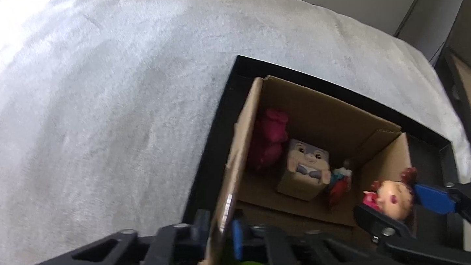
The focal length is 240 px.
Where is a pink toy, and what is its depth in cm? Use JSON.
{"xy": [270, 134], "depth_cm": 18.9}
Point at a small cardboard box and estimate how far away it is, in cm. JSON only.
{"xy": [354, 135], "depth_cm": 20.2}
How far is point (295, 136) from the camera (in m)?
0.221
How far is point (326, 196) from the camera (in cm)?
22.6
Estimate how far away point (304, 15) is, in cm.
46.4
